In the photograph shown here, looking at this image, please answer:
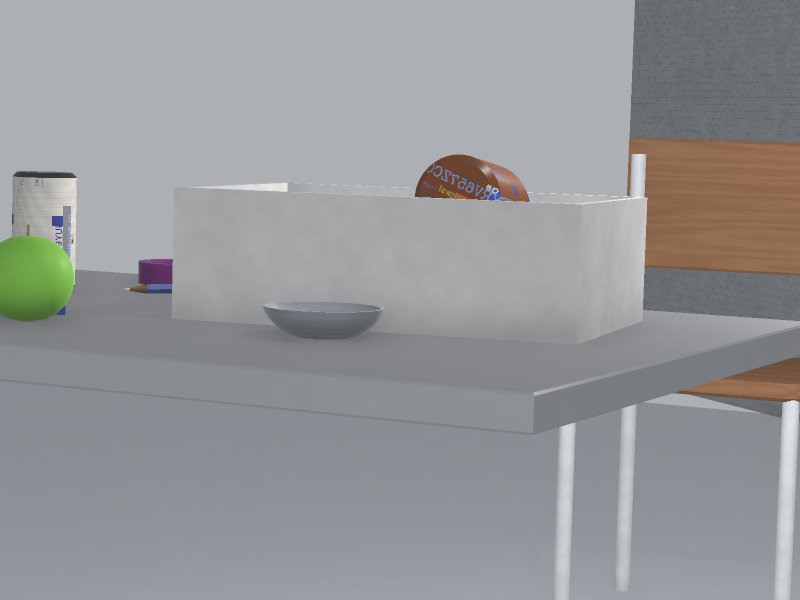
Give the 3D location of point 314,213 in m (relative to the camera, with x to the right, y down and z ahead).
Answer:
(-0.076, -0.077, 1.859)

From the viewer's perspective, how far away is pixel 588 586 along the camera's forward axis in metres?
3.968

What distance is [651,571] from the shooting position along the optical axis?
4.121 meters

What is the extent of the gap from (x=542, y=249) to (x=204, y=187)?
13.54 inches

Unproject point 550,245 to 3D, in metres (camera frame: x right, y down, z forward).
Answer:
(0.129, -0.047, 1.790)

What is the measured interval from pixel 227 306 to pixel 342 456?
3.552 metres

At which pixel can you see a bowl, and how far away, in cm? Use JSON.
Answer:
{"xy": [323, 321], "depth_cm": 174.2}

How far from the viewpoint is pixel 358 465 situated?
528.7 cm

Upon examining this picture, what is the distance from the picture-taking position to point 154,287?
2.166m

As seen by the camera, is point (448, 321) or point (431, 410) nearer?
point (431, 410)

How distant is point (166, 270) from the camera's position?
227.1cm

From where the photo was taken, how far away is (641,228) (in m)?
2.007

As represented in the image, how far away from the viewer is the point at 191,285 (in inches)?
74.90

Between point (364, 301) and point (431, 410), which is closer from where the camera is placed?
point (431, 410)

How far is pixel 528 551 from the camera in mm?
4279

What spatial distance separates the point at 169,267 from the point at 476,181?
1.615 feet

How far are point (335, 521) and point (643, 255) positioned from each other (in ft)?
8.517

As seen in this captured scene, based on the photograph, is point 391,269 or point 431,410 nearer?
point 431,410
